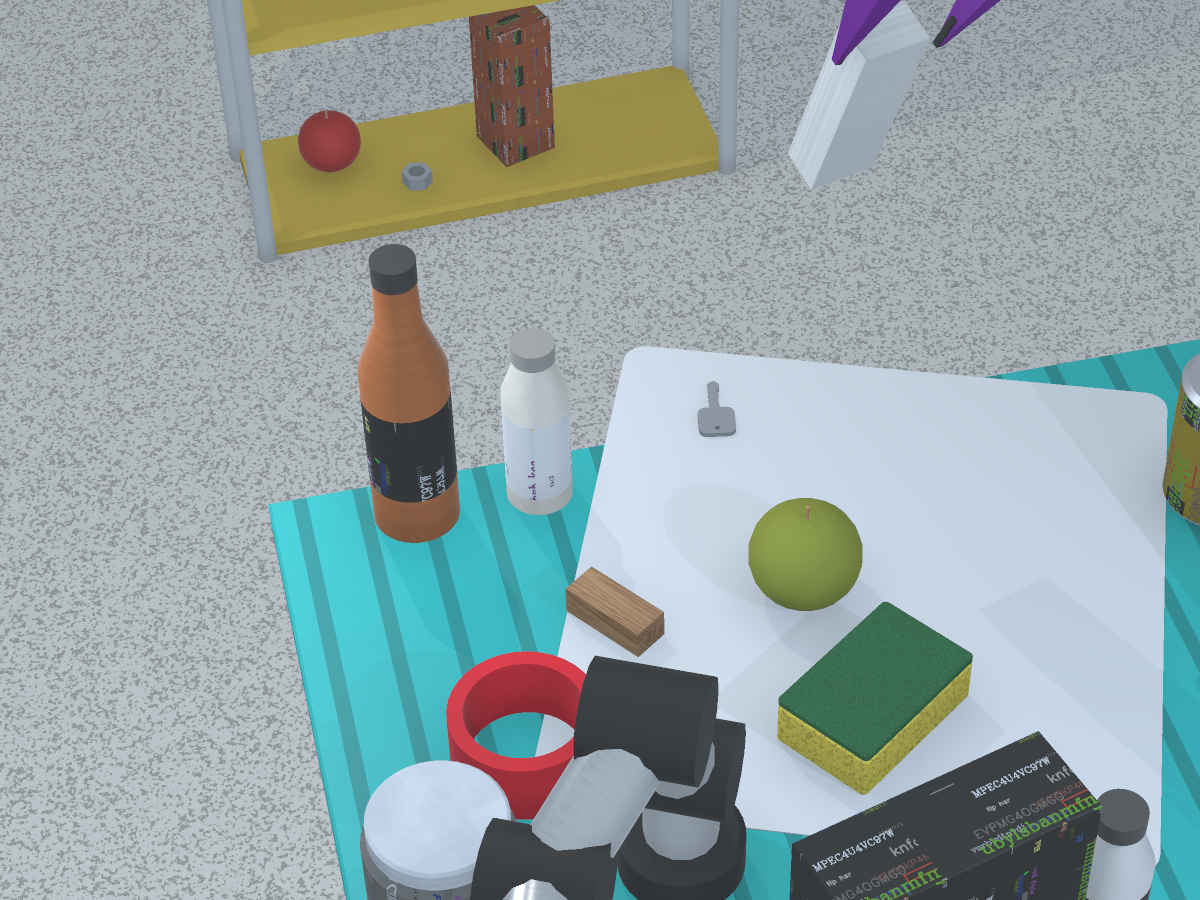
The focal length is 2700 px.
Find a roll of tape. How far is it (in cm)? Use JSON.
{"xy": [508, 696], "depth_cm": 173.1}
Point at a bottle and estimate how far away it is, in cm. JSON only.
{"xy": [406, 408], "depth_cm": 176.4}
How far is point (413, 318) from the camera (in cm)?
173.4
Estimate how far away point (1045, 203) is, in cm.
325.8
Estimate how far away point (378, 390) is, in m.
1.759
